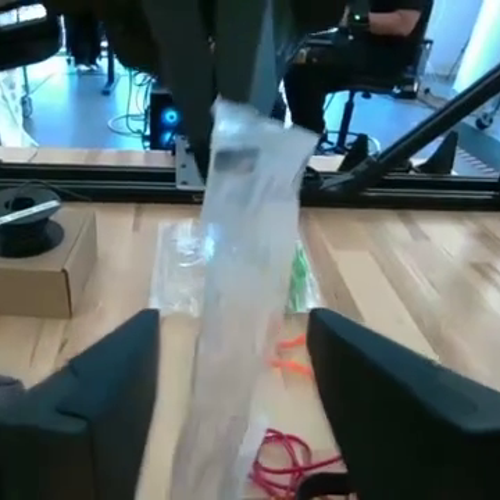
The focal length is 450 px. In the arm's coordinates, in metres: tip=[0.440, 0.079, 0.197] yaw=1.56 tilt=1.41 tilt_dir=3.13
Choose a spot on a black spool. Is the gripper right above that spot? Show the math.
Black spool: at (29, 235)
Spot straight below the gripper: (239, 332)
Gap right in the picture ≈ -0.151 m
Gap up in the picture ≈ 0.247 m
Picture right, in the arm's axes = (cos(yaw), sin(yaw)) = (cos(1.56), sin(1.56)) = (0.011, 1.000)
Picture up, in the arm's axes = (-sin(yaw), cos(yaw)) = (-1.000, 0.011)
Move = gap right × picture right + gap up × picture up = -0.151 × (0.011, 1.000) + 0.247 × (-1.000, 0.011) = (-0.249, -0.148) m
Goal = tip + move = (0.440, 0.079) + (-0.249, -0.148) = (0.191, -0.069) m
Length of the move = √((-0.249)² + (-0.148)²) = 0.290 m
Lined up (within 0.02 m)? 0.290 ≥ 0.02, so no
